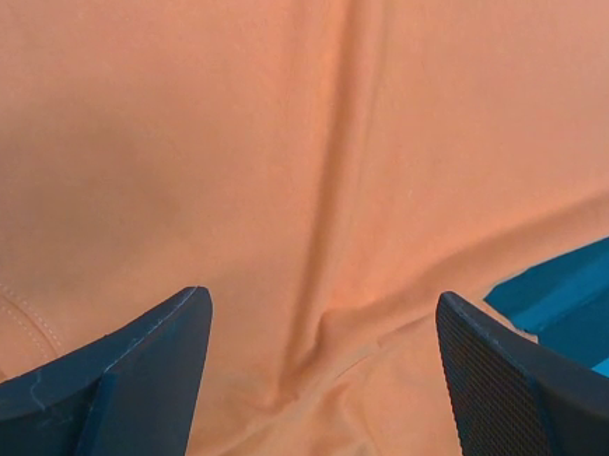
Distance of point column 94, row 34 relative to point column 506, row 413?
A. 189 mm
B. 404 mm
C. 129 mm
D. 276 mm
A
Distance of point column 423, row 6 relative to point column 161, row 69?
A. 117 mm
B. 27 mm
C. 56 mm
A
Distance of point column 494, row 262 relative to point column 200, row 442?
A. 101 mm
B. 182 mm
B
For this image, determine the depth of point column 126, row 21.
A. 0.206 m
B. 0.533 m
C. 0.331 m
A
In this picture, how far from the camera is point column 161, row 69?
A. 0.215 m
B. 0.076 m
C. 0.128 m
A
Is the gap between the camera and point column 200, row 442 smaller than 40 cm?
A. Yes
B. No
A
